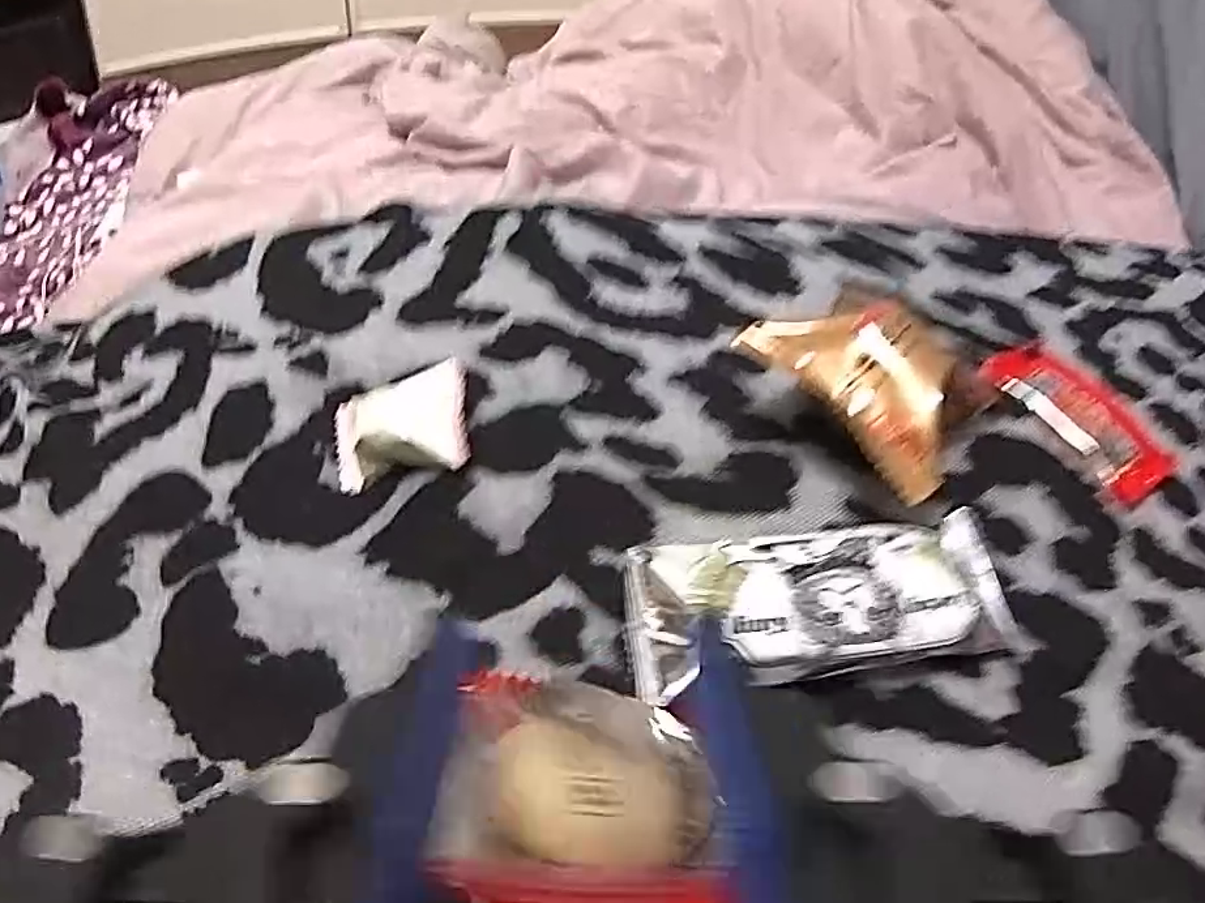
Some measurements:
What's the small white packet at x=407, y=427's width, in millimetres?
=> In reality, the small white packet at x=407, y=427 is 25 millimetres wide.
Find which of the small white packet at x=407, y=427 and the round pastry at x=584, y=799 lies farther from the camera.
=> Measured from the camera, the farther of the small white packet at x=407, y=427 and the round pastry at x=584, y=799 is the small white packet.
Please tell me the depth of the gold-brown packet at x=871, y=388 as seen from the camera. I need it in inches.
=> Relative to the camera, the gold-brown packet at x=871, y=388 sits at a depth of 8.0 inches.
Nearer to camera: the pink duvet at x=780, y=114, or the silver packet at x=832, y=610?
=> Measured from the camera, the closer of the pink duvet at x=780, y=114 and the silver packet at x=832, y=610 is the silver packet.
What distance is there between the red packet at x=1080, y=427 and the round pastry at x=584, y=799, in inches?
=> The vector from the red packet at x=1080, y=427 to the round pastry at x=584, y=799 has a length of 8.1 inches.
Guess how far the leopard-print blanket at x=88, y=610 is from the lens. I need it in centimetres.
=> Along the camera's viewing axis, the leopard-print blanket at x=88, y=610 is 17.3 centimetres out.
